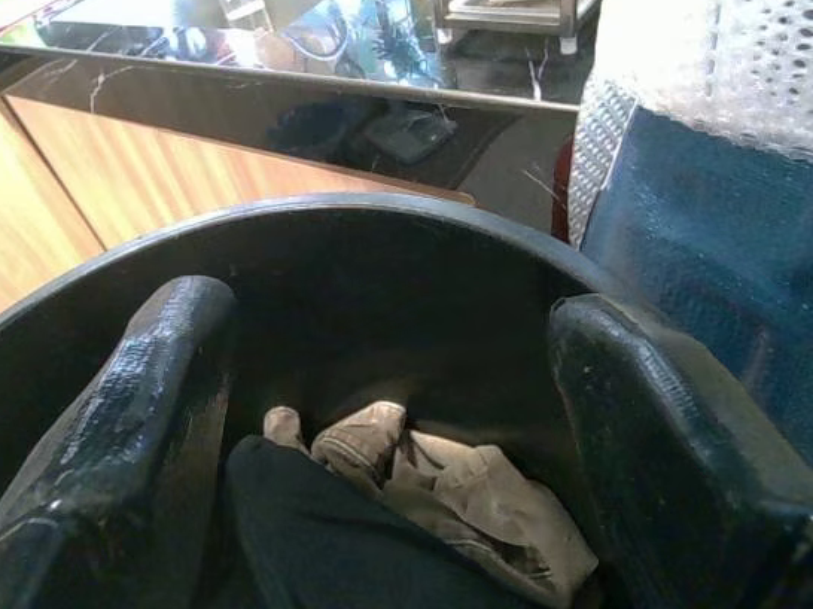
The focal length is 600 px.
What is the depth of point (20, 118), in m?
1.156
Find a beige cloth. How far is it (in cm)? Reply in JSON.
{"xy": [463, 493], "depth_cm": 27.7}
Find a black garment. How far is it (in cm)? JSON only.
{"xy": [322, 545], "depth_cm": 25.3}
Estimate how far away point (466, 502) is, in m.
0.272
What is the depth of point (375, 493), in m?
0.290
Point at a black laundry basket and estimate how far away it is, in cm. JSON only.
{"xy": [414, 303], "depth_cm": 25.1}
